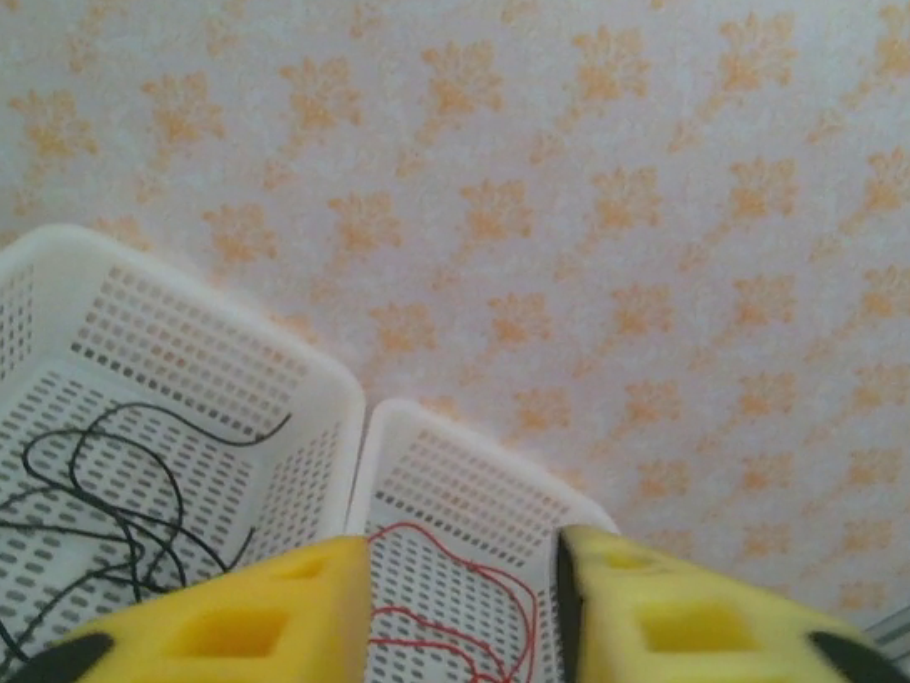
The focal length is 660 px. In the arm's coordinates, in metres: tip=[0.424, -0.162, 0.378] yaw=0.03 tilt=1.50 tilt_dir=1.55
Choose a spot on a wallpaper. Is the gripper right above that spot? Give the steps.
Wallpaper: at (625, 192)
Going straight down, the gripper lands: below the picture
Gap right in the picture ≈ 0.139 m
Gap up in the picture ≈ 0.384 m
Picture right, in the arm's axes = (cos(yaw), sin(yaw)) = (cos(0.03), sin(0.03)) = (1.000, 0.030)
Picture up, in the arm's axes = (-sin(yaw), cos(yaw)) = (-0.030, 1.000)
Move = gap right × picture right + gap up × picture up = 0.139 × (1.000, 0.030) + 0.384 × (-0.030, 1.000) = (0.127, 0.388) m
Target = tip + move = (0.424, -0.162) + (0.127, 0.388) = (0.551, 0.226) m
Length of the move = √(0.127² + 0.388²) = 0.408 m
Lined up (within 0.02 m)? 0.408 ≥ 0.02, so no
